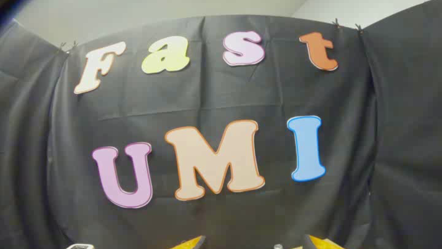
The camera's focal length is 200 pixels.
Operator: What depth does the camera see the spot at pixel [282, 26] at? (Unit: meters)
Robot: 0.954 m
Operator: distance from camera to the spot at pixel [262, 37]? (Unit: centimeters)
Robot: 92.9 cm
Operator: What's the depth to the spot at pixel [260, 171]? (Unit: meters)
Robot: 0.774 m
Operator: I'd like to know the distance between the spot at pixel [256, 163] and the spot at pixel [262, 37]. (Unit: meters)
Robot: 0.714 m
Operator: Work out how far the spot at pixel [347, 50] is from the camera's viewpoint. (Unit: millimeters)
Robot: 930 mm
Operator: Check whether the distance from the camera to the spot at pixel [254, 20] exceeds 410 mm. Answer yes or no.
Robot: yes
